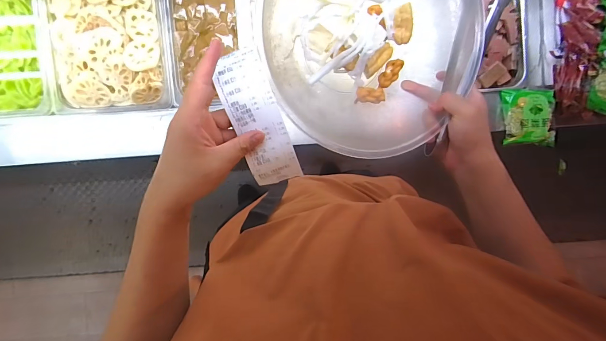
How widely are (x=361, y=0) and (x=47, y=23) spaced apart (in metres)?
0.71

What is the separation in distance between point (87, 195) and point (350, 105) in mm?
1558

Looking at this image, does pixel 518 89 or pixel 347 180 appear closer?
pixel 347 180

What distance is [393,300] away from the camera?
9.80 inches

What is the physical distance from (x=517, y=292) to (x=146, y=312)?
360 millimetres

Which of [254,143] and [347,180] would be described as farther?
[347,180]

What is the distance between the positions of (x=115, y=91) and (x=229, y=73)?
0.53 m

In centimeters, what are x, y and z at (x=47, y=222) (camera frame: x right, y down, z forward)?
(-125.2, 25.5, 158.2)

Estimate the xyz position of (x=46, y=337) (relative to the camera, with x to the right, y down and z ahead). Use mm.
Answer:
(-1348, 880, 1698)

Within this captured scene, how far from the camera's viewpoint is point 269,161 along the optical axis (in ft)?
1.22

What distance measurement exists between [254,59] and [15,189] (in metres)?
1.82

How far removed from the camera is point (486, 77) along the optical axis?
0.84m

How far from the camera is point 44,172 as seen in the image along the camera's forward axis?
1.53 metres

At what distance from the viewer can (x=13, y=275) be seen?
62.63 inches

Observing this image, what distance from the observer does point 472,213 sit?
0.46 meters

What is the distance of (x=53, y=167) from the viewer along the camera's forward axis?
1.52 m

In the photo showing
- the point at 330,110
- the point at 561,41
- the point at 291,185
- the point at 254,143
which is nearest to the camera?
the point at 254,143

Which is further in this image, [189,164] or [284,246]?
[284,246]

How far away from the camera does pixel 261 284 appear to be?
0.34 m

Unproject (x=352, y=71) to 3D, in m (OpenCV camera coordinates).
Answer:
(0.072, -0.145, 0.473)

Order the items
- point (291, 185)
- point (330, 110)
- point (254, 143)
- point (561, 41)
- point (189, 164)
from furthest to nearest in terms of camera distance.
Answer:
point (561, 41) → point (291, 185) → point (330, 110) → point (254, 143) → point (189, 164)

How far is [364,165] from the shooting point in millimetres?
1635

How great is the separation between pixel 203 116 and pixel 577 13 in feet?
2.98
